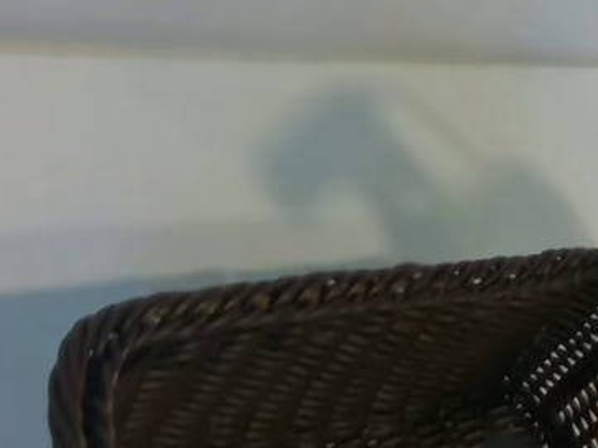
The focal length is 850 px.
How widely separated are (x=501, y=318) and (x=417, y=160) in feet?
0.488

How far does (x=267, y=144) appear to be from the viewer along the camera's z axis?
1.368 ft

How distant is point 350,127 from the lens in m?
0.449

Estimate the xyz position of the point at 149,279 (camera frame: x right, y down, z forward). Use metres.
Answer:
(-0.059, 0.022, 0.350)

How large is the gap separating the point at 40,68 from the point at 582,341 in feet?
0.856

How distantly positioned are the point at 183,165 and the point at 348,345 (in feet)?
0.432

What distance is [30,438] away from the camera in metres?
0.298

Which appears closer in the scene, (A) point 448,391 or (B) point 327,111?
(A) point 448,391

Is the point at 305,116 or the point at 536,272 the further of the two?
the point at 305,116

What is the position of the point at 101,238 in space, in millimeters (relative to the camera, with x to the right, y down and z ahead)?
(-77, 5, 349)

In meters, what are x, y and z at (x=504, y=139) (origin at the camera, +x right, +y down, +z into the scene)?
(0.124, -0.051, 0.504)

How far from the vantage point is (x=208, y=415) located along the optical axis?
0.963 ft

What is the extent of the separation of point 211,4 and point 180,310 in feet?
0.656

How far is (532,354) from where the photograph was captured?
369 mm

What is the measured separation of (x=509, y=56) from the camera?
1.762ft

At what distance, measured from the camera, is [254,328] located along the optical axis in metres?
0.265

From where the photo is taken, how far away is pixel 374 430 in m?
0.349

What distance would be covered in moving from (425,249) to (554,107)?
0.180 meters

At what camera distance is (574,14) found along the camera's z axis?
52.0 centimetres

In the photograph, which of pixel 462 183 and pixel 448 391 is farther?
pixel 462 183

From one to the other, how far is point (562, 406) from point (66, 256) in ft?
0.718
